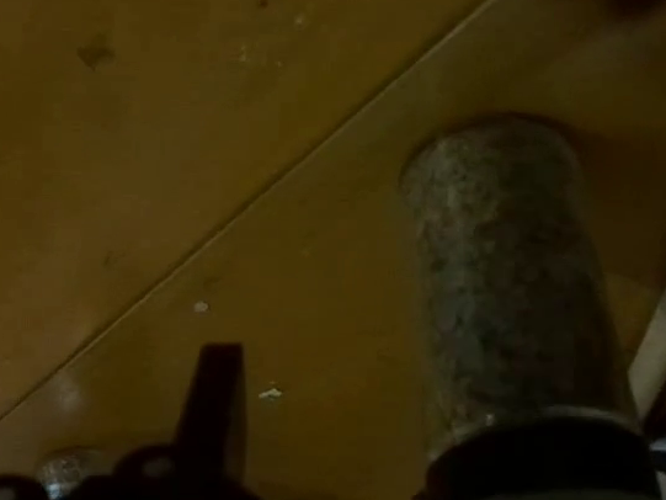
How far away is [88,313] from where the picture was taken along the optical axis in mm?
273

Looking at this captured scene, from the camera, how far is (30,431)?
340 mm

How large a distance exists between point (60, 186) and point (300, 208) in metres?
0.06

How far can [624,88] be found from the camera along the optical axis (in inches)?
7.93

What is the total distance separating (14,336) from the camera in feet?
0.93

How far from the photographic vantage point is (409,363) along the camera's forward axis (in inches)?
12.08

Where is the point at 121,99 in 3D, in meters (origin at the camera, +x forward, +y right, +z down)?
(0.200, -0.047, -0.033)

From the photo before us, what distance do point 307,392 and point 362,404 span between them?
2.4 cm

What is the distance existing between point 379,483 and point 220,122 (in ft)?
0.79

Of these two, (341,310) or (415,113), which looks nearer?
(415,113)

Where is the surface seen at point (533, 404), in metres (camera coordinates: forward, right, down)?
(0.167, 0.037, 0.029)

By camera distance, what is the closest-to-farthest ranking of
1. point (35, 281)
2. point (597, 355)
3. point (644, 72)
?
1. point (597, 355)
2. point (644, 72)
3. point (35, 281)

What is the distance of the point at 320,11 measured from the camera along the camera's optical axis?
18.1cm

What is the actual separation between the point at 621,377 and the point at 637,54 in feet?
0.23

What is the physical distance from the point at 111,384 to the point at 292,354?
66 mm

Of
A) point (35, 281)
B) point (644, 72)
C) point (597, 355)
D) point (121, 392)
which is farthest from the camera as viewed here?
point (121, 392)

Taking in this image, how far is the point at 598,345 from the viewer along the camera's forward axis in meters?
0.18

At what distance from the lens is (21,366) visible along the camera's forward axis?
29.9 cm

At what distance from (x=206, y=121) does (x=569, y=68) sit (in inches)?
3.20

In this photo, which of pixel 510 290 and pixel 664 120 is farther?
pixel 664 120

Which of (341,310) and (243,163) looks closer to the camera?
(243,163)

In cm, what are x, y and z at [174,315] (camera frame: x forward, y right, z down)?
(27.6, -4.9, 2.0)

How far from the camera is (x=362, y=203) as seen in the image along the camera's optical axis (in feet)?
0.77
